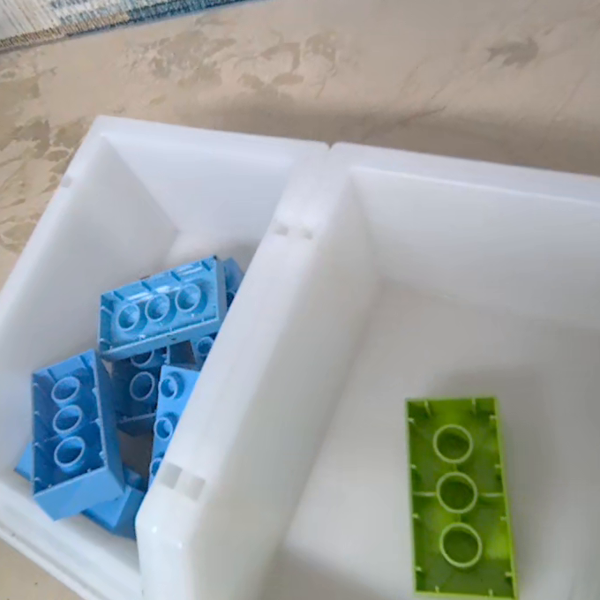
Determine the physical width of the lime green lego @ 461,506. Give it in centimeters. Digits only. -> 3.1
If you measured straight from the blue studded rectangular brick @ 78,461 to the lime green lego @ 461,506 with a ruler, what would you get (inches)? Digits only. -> 5.6
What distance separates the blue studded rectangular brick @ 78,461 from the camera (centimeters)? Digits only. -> 23.5
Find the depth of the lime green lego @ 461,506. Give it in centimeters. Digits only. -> 20.5
